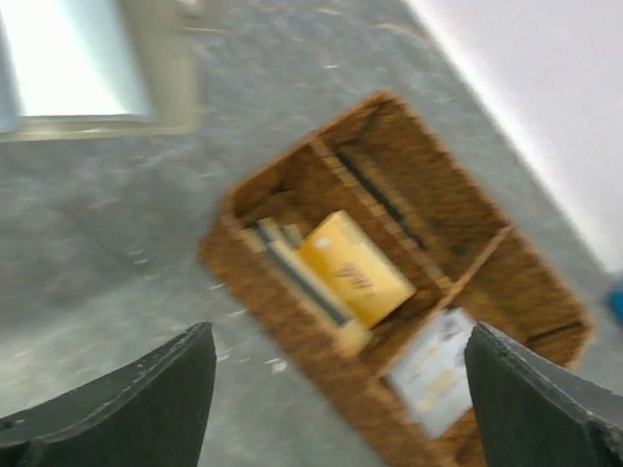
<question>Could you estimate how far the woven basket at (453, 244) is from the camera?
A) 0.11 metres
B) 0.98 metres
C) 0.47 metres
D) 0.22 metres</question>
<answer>C) 0.47 metres</answer>
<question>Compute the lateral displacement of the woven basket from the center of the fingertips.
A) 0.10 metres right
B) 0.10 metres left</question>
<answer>A) 0.10 metres right</answer>
